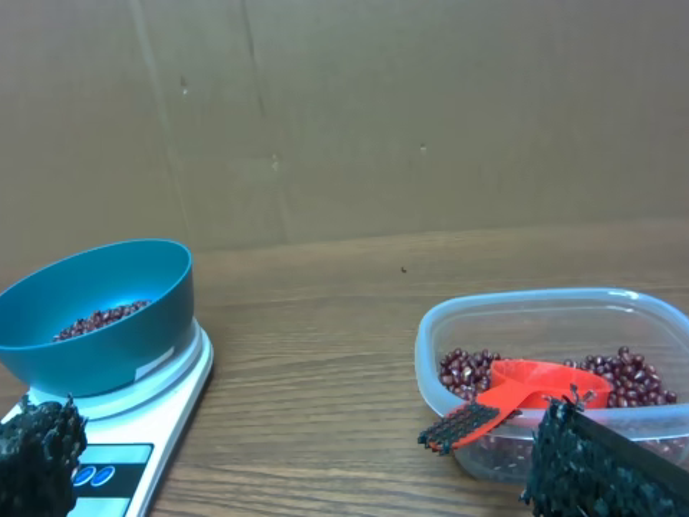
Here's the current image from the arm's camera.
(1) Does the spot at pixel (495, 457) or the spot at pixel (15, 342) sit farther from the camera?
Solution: The spot at pixel (15, 342).
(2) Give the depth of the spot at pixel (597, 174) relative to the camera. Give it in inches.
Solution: 22.4in.
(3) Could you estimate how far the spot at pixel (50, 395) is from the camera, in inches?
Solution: 13.2in.
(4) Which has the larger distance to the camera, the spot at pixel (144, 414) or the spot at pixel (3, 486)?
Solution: The spot at pixel (144, 414).
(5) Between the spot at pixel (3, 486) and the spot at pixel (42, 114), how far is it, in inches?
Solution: 27.5in.
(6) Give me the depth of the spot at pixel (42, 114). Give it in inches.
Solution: 24.2in.
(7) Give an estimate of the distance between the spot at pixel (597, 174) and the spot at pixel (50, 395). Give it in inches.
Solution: 23.8in.
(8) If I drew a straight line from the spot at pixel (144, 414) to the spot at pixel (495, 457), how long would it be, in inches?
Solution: 9.6in.
